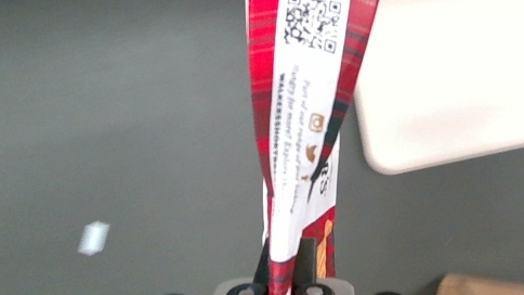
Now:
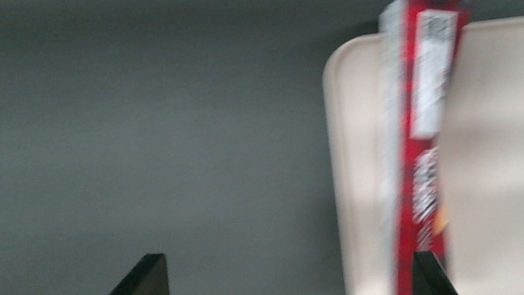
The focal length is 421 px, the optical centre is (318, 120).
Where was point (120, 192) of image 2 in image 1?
[188, 83]
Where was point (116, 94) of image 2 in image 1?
[177, 7]
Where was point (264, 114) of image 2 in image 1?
hidden
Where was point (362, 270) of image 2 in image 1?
[374, 120]
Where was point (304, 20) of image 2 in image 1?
out of view
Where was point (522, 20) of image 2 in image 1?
out of view
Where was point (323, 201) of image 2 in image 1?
hidden
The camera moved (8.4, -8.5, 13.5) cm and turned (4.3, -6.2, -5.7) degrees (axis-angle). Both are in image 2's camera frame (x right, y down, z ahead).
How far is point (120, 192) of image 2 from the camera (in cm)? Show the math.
Match in image 1: (188, 83)
Lens distortion: small
Corrected for the turn = (188, 83) rotated by (-4.3, 6.2, 5.7) degrees = (239, 105)
Shift in x = 239 - 120 = 119 px
Pixels from centre = 239 - 318 = -79 px
Depth = (focal length · move right - pixels from centre · move ahead) / shift = (421 · 8.4 - (-79) · 13.5) / 119 = (3536.4 - (-1066.5)) / 119 = 4602.9 / 119 = 38.7 cm
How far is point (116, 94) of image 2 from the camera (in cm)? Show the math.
Match in image 1: (177, 7)
Lens distortion: small
Corrected for the turn = (177, 7) rotated by (-4.3, 6.2, 5.7) degrees = (238, 32)
Shift in x = 238 - 116 = 122 px
Pixels from centre = 238 - 318 = -80 px
Depth = (focal length · move right - pixels from centre · move ahead) / shift = (421 · 8.4 - (-80) · 13.5) / 122 = (3536.4 - (-1080)) / 122 = 4616.4 / 122 = 37.8 cm
